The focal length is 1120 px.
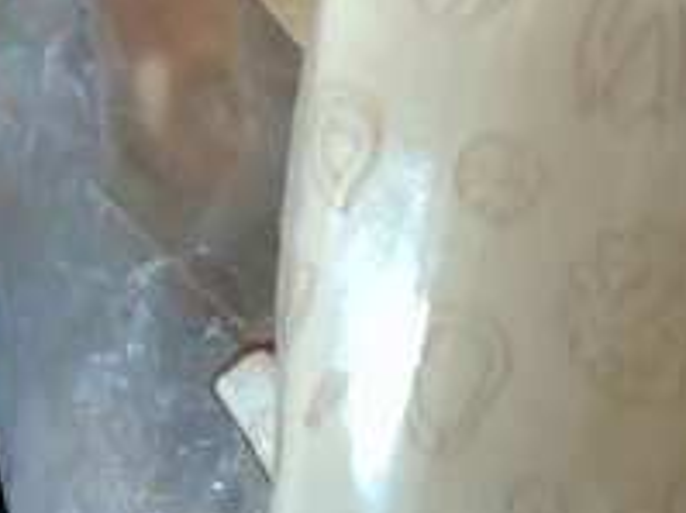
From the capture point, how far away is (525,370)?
0.064 m

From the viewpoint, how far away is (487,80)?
0.065 metres

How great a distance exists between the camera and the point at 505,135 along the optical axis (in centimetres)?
6.5

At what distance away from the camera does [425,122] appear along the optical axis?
0.066m

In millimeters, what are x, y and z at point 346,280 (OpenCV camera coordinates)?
(0, 1, 67)

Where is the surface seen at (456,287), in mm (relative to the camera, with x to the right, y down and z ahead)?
(7, 2, 65)

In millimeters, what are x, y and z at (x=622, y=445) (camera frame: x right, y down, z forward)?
(16, 11, 65)

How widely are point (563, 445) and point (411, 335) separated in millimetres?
11

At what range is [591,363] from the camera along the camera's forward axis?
64 millimetres

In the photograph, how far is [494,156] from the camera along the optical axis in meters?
0.065

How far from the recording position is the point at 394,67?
0.218 feet

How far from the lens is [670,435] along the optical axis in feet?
0.213

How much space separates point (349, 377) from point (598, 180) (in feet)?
0.061

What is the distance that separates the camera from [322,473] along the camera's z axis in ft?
0.221
